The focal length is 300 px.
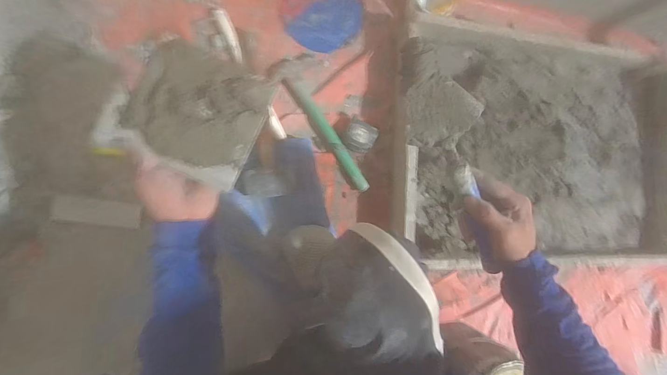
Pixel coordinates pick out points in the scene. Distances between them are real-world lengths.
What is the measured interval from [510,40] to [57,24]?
945 mm

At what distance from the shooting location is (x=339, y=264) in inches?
10.47

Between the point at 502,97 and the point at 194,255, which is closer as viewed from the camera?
the point at 194,255

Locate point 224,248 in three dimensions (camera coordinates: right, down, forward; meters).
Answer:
(-0.221, 0.124, 0.614)

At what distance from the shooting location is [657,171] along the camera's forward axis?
78.2 cm

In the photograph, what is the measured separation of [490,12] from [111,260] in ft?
3.463

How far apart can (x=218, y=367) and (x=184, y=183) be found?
0.714 ft

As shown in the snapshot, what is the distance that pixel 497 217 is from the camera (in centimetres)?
36.6

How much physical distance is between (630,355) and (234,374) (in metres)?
1.060

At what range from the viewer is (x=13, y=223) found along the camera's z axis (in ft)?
1.880

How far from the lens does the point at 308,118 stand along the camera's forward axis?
2.170 feet

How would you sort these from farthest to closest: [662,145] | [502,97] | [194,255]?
1. [662,145]
2. [502,97]
3. [194,255]

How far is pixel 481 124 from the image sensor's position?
27.03 inches

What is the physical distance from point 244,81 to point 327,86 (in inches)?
13.48

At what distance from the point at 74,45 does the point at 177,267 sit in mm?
533

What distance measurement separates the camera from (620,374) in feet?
1.109

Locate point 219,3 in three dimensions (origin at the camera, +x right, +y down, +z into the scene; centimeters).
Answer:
(-23.6, -38.3, 62.7)

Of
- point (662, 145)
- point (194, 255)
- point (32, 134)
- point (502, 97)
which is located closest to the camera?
point (194, 255)

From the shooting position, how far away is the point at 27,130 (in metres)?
0.559

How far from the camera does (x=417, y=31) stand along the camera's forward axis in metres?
0.614

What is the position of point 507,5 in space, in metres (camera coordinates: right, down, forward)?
(0.423, -0.444, 0.736)

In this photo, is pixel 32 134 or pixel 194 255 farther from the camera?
pixel 32 134
